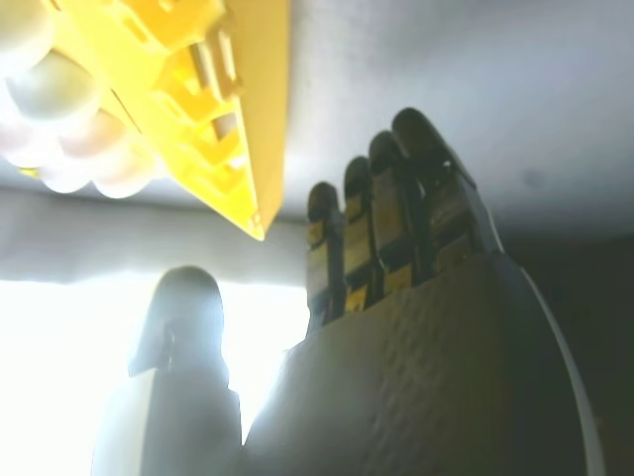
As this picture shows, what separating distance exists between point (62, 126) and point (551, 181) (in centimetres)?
38.0

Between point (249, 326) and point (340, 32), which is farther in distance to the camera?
point (249, 326)

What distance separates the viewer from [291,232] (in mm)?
440

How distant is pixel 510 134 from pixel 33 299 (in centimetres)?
53.8

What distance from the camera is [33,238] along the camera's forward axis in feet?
1.300

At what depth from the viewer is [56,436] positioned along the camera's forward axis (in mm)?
365

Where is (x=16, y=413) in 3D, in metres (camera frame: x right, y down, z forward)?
(-0.368, 0.183, 0.360)

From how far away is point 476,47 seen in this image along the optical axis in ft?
0.580

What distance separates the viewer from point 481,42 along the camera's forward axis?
6.84 inches

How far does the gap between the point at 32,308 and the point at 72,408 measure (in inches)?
5.03

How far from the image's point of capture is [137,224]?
41.2 centimetres

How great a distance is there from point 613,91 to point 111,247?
50.2cm

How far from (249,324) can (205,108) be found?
0.305m

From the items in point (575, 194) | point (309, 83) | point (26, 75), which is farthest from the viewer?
point (575, 194)

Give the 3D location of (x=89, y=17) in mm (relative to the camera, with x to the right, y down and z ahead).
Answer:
(-106, -100, 134)

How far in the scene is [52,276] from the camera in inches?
15.32

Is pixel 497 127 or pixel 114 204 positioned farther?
pixel 114 204

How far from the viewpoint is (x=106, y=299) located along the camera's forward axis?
393 mm

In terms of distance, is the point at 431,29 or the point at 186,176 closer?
the point at 431,29

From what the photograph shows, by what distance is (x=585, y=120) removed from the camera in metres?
0.227

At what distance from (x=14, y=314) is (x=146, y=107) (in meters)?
0.369

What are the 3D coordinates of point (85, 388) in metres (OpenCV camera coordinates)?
(-0.299, 0.160, 0.380)

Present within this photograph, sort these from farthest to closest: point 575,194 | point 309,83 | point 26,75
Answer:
1. point 575,194
2. point 309,83
3. point 26,75
